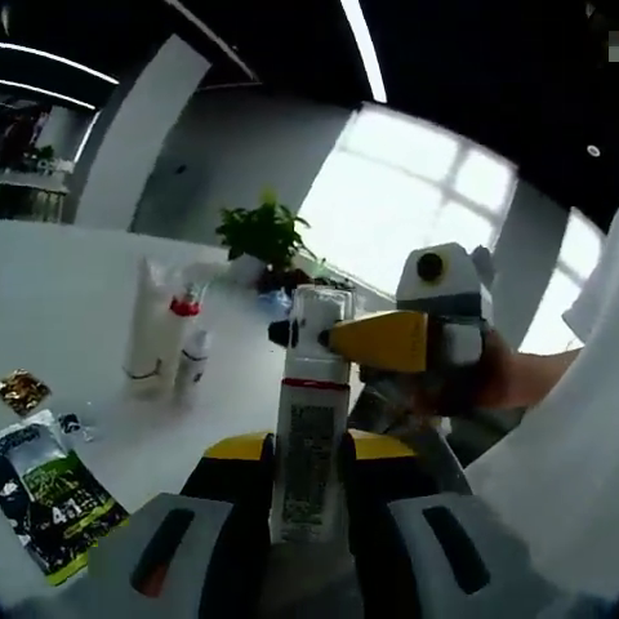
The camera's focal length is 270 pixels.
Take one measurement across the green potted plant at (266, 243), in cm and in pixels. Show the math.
Physical size: about 26.5 cm
Edges: (254, 209), (277, 271)
Size in pixels = sqrt((277 - 254)^2 + (271 - 209)^2) = 66 px
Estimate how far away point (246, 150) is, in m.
2.45
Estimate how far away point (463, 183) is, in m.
1.85
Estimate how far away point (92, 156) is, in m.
1.65
